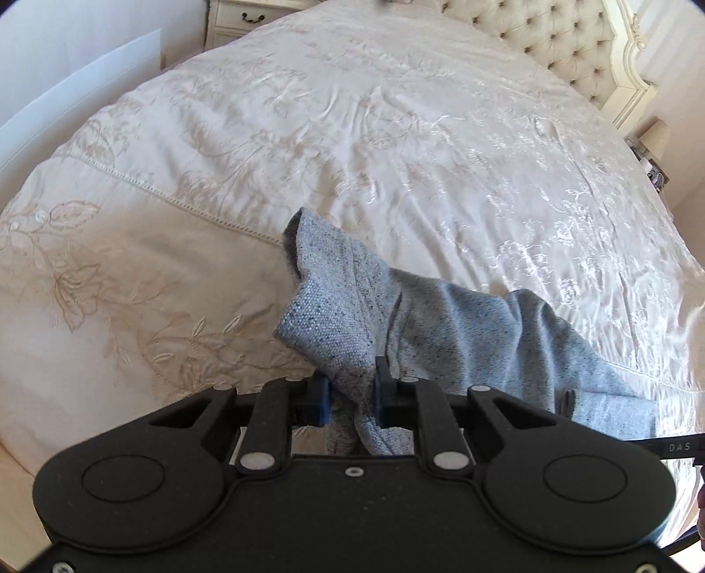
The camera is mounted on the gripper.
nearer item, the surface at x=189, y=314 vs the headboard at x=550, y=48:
the surface at x=189, y=314
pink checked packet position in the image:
no pink checked packet in view
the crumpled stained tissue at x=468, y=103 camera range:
not found
